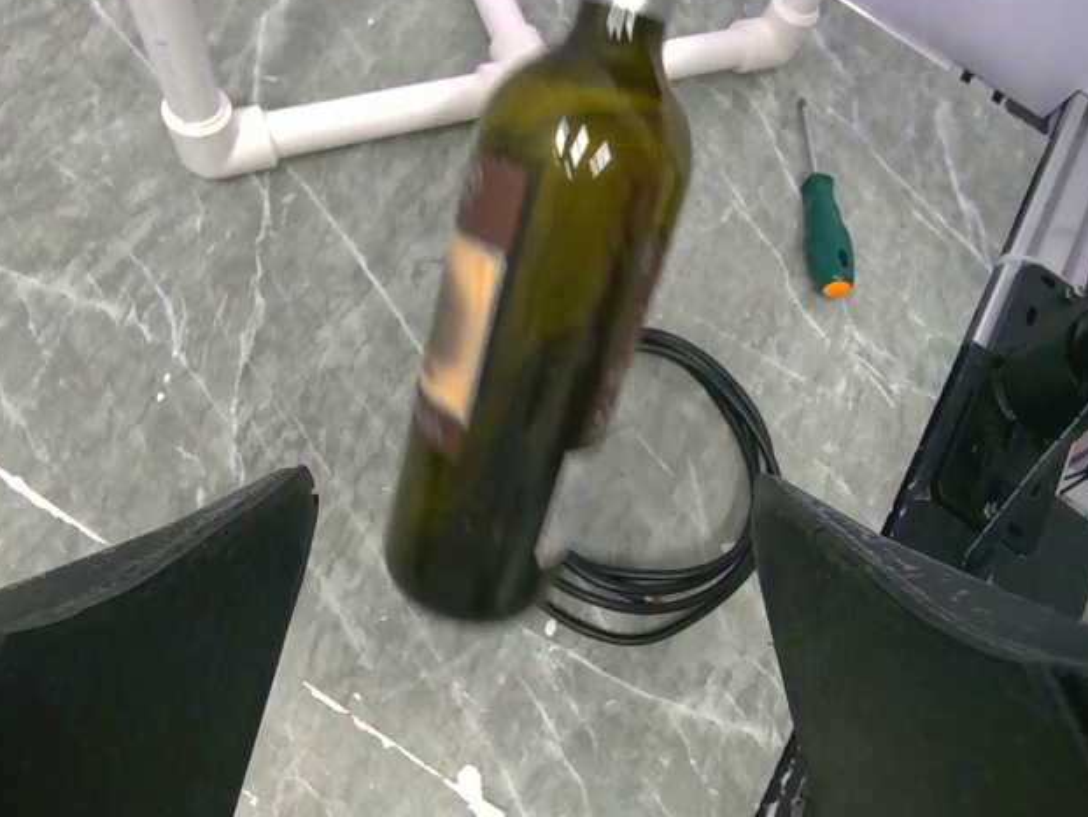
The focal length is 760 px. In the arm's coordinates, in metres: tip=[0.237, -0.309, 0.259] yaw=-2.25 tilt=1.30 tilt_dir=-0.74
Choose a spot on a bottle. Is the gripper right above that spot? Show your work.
Bottle: pixel (582, 149)
Where the gripper would land: (471, 593)
Offset right in the picture ≈ 0.017 m
Offset up in the picture ≈ 0.108 m
Picture right, in the arm's axes = (cos(yaw), sin(yaw)) = (cos(-2.25), sin(-2.25)) = (-0.628, -0.778)
Picture up, in the arm's axes = (-sin(yaw), cos(yaw)) = (0.778, -0.628)
Move = offset right × picture right + offset up × picture up = 0.017 × (-0.628, -0.778) + 0.108 × (0.778, -0.628) = (0.073, -0.081) m
Goal = tip + move = (0.237, -0.309) + (0.073, -0.081) = (0.310, -0.390) m
Distance to move = √(0.073² + (-0.081)²) = 0.109 m
Lined up (within 0.02 m)? 0.109 ≥ 0.02, so no
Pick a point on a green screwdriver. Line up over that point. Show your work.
Green screwdriver: pixel (824, 237)
Where the gripper would land: (471, 593)
Offset right in the picture ≈ 0.212 m
Offset up in the picture ≈ 0.236 m
Picture right, in the arm's axes = (cos(yaw), sin(yaw)) = (cos(-2.25), sin(-2.25)) = (-0.628, -0.778)
Picture up, in the arm's axes = (-sin(yaw), cos(yaw)) = (0.778, -0.628)
Move = offset right × picture right + offset up × picture up = 0.212 × (-0.628, -0.778) + 0.236 × (0.778, -0.628) = (0.050, -0.313) m
Goal = tip + move = (0.237, -0.309) + (0.050, -0.313) = (0.287, -0.622) m
Distance to move = √(0.050² + (-0.313)²) = 0.317 m
Lined up before moving (within 0.02 m)? 0.317 ≥ 0.02, so no
